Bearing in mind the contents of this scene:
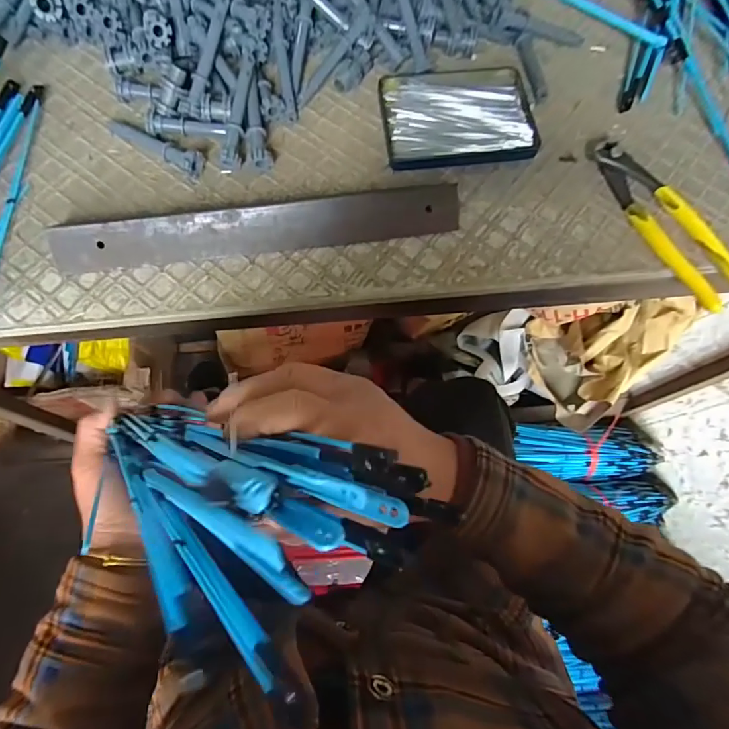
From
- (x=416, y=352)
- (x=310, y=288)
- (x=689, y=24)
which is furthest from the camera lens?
(x=416, y=352)

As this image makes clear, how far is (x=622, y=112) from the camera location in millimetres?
448

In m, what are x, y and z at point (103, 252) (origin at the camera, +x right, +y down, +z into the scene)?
(-0.204, -0.086, 0.354)

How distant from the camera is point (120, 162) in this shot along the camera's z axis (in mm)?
393

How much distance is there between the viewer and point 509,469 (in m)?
0.267

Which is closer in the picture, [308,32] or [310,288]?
[310,288]

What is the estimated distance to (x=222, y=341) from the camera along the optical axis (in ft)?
3.245

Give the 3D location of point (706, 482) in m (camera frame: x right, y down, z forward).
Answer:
(0.600, 0.211, 0.852)

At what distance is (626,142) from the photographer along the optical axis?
0.435 metres

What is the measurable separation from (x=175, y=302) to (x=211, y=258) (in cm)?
4.5

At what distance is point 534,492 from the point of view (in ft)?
0.872

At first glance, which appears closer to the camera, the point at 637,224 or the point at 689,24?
the point at 637,224

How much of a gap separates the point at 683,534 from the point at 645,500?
104mm

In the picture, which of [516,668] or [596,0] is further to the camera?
[596,0]

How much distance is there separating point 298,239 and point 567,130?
261 millimetres

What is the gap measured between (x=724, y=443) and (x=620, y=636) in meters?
0.731

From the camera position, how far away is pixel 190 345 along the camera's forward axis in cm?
113.3

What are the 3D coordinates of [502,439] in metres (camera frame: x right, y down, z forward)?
(0.147, 0.083, 0.510)

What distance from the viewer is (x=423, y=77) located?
1.422 ft

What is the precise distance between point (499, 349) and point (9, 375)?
3.209 ft

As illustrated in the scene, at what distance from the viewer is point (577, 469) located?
0.927 meters

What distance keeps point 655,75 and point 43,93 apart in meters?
0.554

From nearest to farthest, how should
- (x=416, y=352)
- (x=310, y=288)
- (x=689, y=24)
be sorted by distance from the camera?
(x=310, y=288) → (x=689, y=24) → (x=416, y=352)
